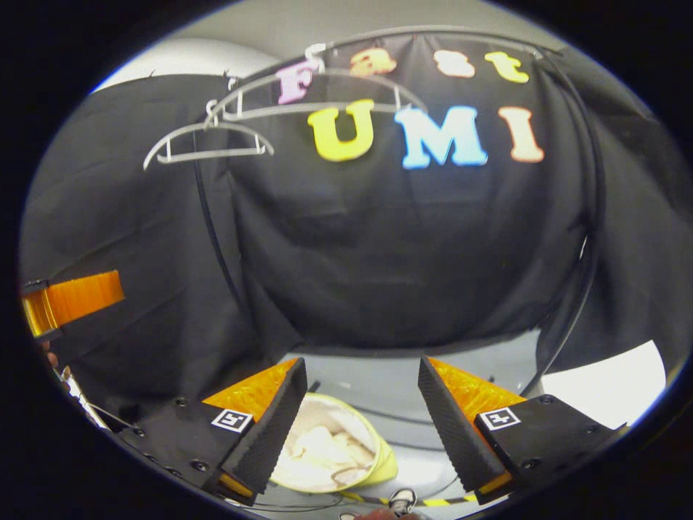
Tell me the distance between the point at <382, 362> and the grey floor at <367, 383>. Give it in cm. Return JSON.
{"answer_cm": 17.1}

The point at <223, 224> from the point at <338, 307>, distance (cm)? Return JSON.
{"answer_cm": 80.4}

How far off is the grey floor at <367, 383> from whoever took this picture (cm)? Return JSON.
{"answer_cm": 100.6}

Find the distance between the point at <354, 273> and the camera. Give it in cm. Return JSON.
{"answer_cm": 110.0}

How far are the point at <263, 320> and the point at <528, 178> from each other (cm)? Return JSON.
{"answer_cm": 158.0}

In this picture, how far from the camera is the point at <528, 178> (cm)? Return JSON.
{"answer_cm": 68.4}

